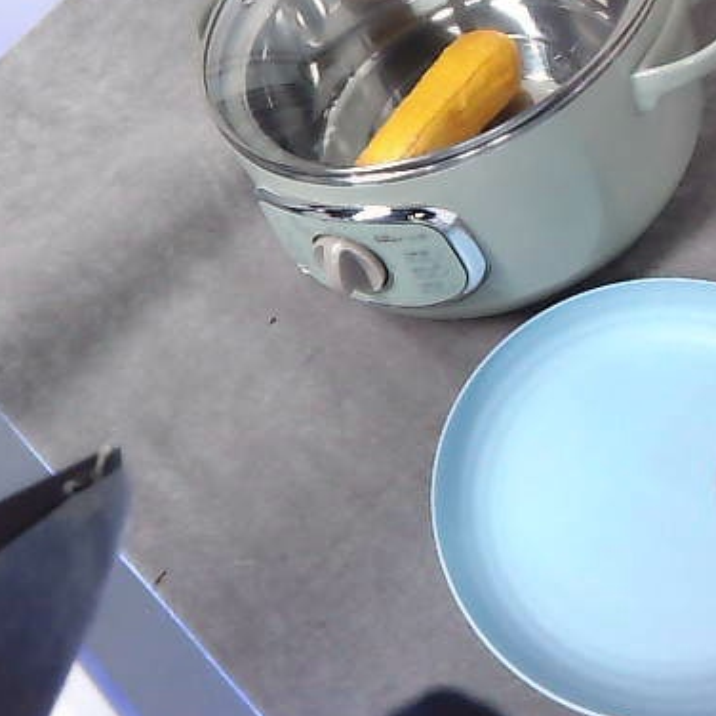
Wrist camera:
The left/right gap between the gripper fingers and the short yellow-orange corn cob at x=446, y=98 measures 0.9cm to the right.
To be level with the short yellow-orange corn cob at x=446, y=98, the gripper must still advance 34.6cm.
